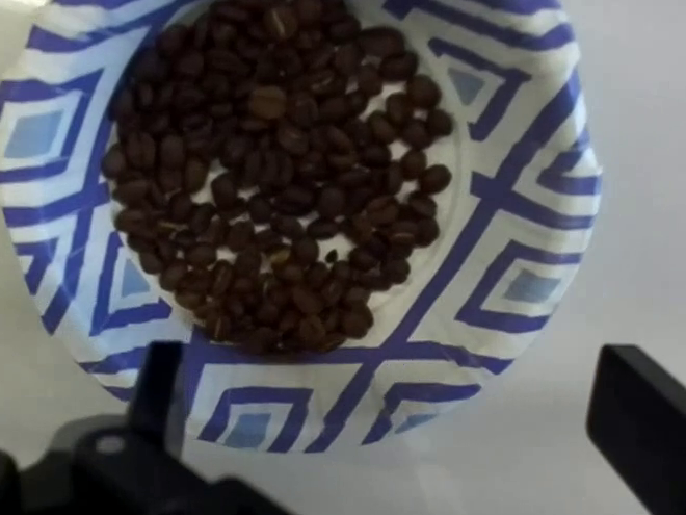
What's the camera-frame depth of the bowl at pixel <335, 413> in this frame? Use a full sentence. In camera coordinates, the bowl at pixel <335, 413> has a depth of 8.7 in.
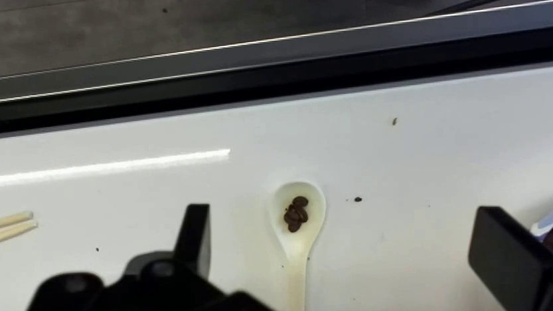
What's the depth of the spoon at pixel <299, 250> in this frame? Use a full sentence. In camera coordinates, the spoon at pixel <299, 250> has a depth of 12.8 in.
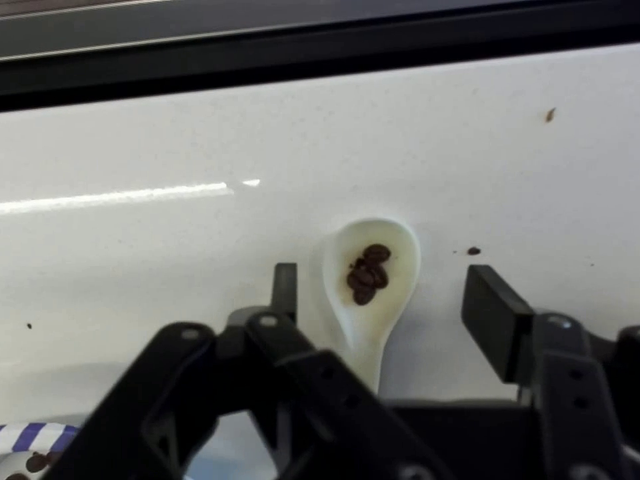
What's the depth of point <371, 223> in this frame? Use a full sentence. In camera coordinates, point <371, 223> has a depth of 7.1 in.
